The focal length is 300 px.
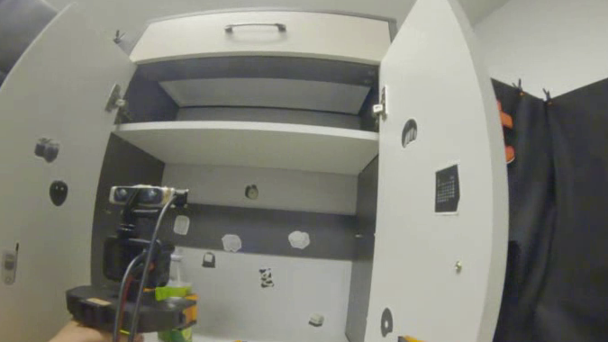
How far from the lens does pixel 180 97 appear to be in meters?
0.68

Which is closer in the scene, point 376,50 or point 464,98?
point 464,98

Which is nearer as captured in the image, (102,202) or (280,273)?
(102,202)

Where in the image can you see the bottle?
(176,339)

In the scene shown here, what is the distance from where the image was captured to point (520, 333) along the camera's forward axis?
0.70 metres

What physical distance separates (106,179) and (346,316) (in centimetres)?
63.6

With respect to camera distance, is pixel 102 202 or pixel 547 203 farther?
pixel 547 203

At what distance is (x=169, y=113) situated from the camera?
68.5cm

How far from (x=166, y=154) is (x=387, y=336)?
0.59 m

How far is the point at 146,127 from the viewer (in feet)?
1.50

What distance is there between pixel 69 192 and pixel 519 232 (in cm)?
122.3

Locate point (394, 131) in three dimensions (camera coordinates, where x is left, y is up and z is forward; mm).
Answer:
(-123, 64, 381)

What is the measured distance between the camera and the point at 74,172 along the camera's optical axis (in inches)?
13.43

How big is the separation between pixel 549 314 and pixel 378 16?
1.23 m

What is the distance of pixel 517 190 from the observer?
32.95 inches

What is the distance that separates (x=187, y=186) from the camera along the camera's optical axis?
69.5 cm

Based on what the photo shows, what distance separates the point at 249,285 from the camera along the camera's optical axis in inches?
24.97

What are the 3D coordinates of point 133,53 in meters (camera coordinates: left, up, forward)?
(0.342, 0.292, 0.474)
